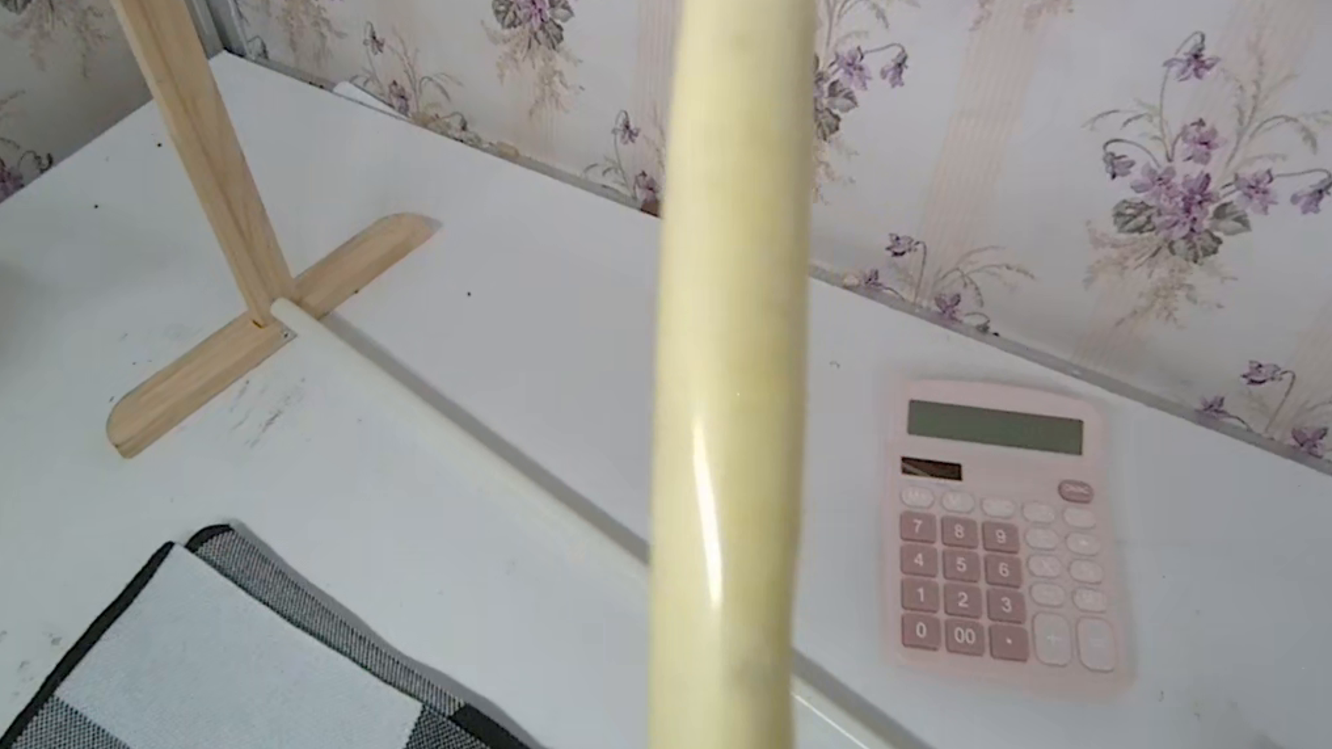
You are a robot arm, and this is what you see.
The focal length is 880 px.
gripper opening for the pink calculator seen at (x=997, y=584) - 12.0 centimetres
